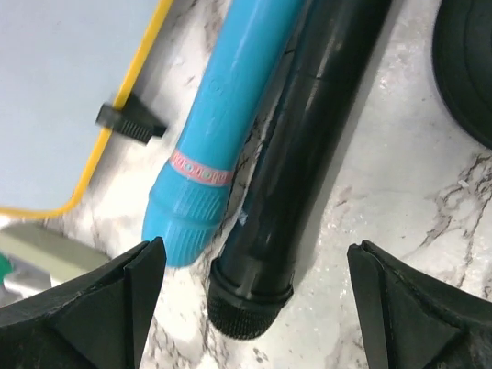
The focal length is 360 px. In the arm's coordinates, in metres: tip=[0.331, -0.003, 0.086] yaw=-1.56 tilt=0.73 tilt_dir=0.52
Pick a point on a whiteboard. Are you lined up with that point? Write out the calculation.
Whiteboard: at (50, 83)
Where the gripper would land, going straight down: (291, 225)
Offset right in the image ~ -0.128 m
Offset up in the image ~ 0.073 m
Image right, in the arm's axes = (cos(yaw), sin(yaw)) = (cos(-1.56), sin(-1.56)) = (0.011, -1.000)
Image up, in the arm's axes = (-sin(yaw), cos(yaw)) = (1.000, 0.011)
Move = offset right * image right + offset up * image up = -0.128 * (0.011, -1.000) + 0.073 * (1.000, 0.011) = (0.072, 0.129) m
Target = tip + move = (0.331, -0.003) + (0.072, 0.129) = (0.403, 0.126) m
Distance to move = sqrt(0.072**2 + 0.129**2) = 0.148 m
Lined up (within 0.02 m)? 0.148 >= 0.02, so no
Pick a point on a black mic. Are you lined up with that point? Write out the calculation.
Black mic: at (298, 137)
Where the gripper would land, going straight down: (291, 225)
Offset right in the image ~ 0.003 m
Offset up in the image ~ 0.044 m
Image right, in the arm's axes = (cos(yaw), sin(yaw)) = (cos(-1.56), sin(-1.56)) = (0.011, -1.000)
Image up, in the arm's axes = (-sin(yaw), cos(yaw)) = (1.000, 0.011)
Move = offset right * image right + offset up * image up = 0.003 * (0.011, -1.000) + 0.044 * (1.000, 0.011) = (0.044, -0.003) m
Target = tip + move = (0.331, -0.003) + (0.044, -0.003) = (0.375, -0.006) m
Distance to move = sqrt(0.044**2 + (-0.003)**2) = 0.044 m
Lined up (within 0.02 m)? 0.044 >= 0.02, so no
